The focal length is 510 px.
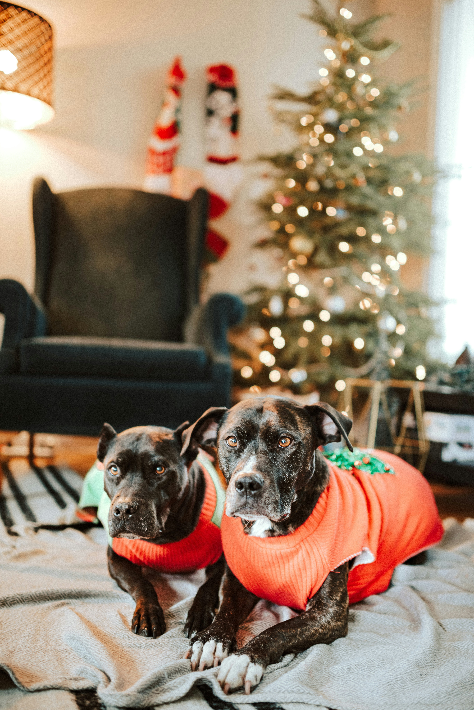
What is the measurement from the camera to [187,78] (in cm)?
473

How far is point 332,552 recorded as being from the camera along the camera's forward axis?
1.27 metres

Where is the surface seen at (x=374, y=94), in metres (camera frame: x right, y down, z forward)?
(1.13, -2.13, 4.21)

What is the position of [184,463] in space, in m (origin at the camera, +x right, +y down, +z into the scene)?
(-0.15, 0.32, 1.52)

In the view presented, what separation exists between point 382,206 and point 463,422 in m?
1.98

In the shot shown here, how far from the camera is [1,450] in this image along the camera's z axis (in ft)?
11.3

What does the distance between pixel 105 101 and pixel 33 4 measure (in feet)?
2.84

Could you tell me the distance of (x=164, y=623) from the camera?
1290mm

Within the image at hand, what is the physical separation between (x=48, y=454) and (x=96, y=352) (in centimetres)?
111

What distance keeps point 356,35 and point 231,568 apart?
13.8ft

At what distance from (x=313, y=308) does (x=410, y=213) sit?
110cm

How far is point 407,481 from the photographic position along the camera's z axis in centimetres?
172

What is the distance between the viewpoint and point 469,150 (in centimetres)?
431

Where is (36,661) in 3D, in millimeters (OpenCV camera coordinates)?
(-434, 663, 1113)

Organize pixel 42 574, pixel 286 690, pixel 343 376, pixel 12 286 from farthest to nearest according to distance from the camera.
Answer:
pixel 343 376
pixel 12 286
pixel 42 574
pixel 286 690

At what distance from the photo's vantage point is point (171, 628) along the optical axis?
1.30m

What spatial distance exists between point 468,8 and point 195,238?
3.14 m

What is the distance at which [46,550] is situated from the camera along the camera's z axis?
5.88 feet

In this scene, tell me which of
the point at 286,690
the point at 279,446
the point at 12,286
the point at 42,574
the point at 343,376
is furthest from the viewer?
the point at 343,376

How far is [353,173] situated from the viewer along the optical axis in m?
4.05

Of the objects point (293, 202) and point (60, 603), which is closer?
point (60, 603)

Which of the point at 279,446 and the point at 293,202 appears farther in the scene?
the point at 293,202

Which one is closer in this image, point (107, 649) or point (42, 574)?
point (107, 649)
